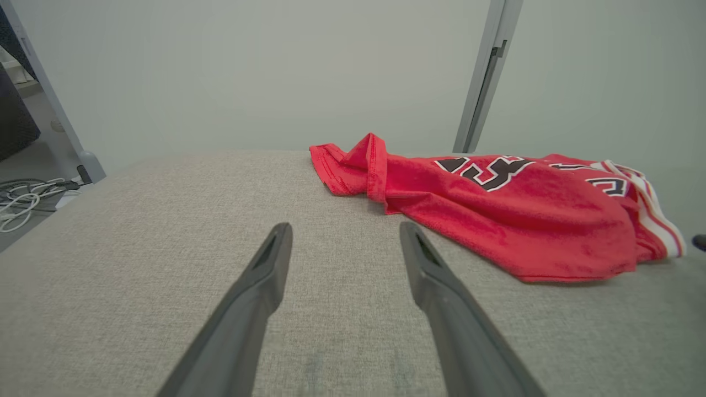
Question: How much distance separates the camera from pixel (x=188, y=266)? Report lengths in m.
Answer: Approximately 0.210 m.

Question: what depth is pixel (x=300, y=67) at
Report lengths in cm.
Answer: 58.4 cm, roughly.

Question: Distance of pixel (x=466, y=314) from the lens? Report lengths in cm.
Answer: Somewhere near 6.6 cm.

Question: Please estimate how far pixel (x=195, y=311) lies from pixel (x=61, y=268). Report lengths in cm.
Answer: The distance is about 14.0 cm.

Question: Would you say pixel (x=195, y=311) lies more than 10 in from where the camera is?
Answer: No.

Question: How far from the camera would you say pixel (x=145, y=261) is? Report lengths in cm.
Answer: Its depth is about 21.5 cm.

